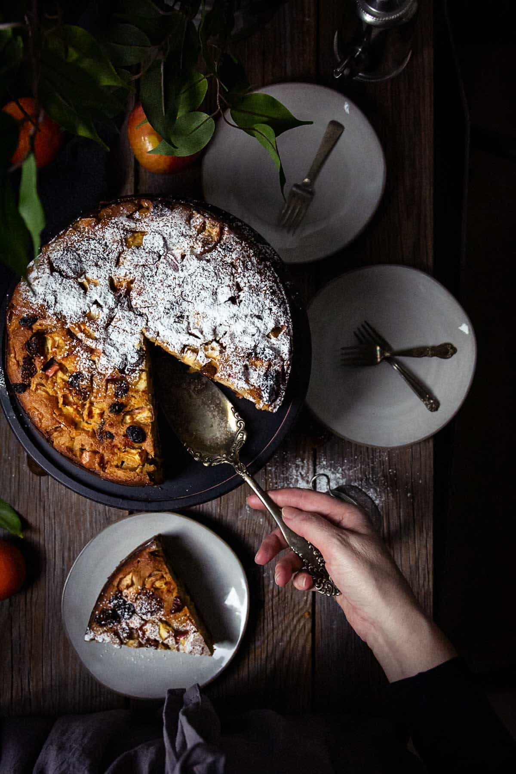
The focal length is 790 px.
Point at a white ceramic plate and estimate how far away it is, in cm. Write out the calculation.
Location: (202, 584)
Endpoints: (83, 662), (230, 549)
Size in pixels = sqrt((230 - 83)^2 + (662 - 549)^2) = 185 px
True size ≈ 17.8 cm
Distance from the camera = focal length * true size / size in pixels = 790 * 17.8 / 185 = 76.0 cm
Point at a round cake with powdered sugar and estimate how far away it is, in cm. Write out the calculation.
Location: (132, 309)
Endpoints: (21, 402), (271, 248)
Size in pixels = sqrt((271 - 21)^2 + (402 - 248)^2) = 294 px
True size ≈ 24.3 cm
Distance from the camera = focal length * true size / size in pixels = 790 * 24.3 / 294 = 65.3 cm
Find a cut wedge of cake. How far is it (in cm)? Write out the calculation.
Location: (148, 606)
Endpoints: (109, 576), (211, 654)
Size in pixels = sqrt((211 - 109)^2 + (654 - 576)^2) = 128 px
True size ≈ 11.9 cm
Distance from the camera = focal length * true size / size in pixels = 790 * 11.9 / 128 = 73.4 cm
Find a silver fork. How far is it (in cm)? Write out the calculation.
Location: (306, 185)
Endpoints: (285, 228), (338, 121)
Size in pixels = sqrt((338 - 285)^2 + (228 - 121)^2) = 119 px
True size ≈ 11.3 cm
Distance from the camera = focal length * true size / size in pixels = 790 * 11.3 / 119 = 75.0 cm
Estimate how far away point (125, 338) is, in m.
0.657
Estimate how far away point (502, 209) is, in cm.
98.7
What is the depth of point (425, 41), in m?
0.792
